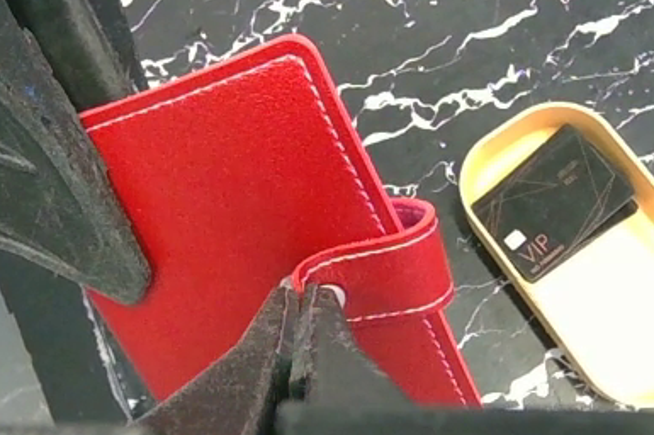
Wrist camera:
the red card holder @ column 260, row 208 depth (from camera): 14.9cm
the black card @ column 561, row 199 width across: 8.6cm
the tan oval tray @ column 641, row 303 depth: 45.3cm
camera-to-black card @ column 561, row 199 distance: 45.7cm
